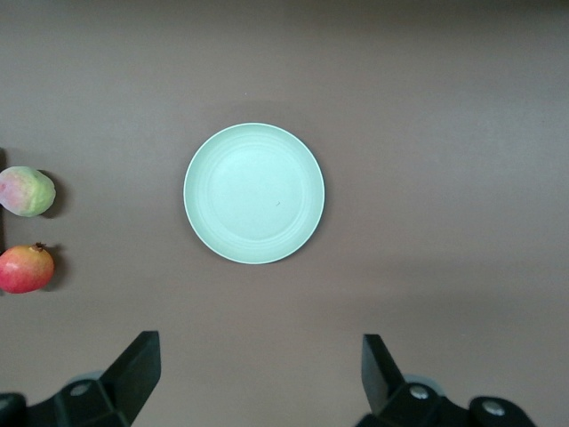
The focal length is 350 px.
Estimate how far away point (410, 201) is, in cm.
56.7
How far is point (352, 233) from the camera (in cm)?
57.1
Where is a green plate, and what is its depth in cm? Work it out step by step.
Location: (254, 194)
Edge pixels: (203, 143), (304, 244)
Size in the image = √((304 - 203)² + (244 - 143)²) = 143 px
Physical size ≈ 22.7 cm
Depth = focal length · physical size / size in the image = 350 · 22.7 / 143 = 55.6 cm
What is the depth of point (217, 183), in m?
0.564
